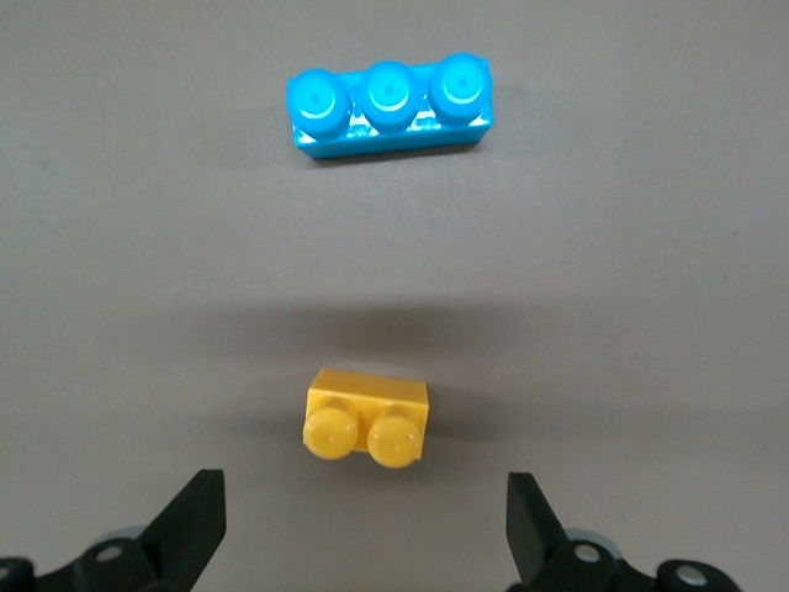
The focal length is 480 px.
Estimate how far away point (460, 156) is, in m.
0.26
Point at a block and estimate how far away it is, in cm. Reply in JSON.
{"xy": [371, 413], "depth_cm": 24.4}
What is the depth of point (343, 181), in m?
0.26
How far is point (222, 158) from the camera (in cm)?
26.0
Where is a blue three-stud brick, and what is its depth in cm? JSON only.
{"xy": [392, 105], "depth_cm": 20.9}
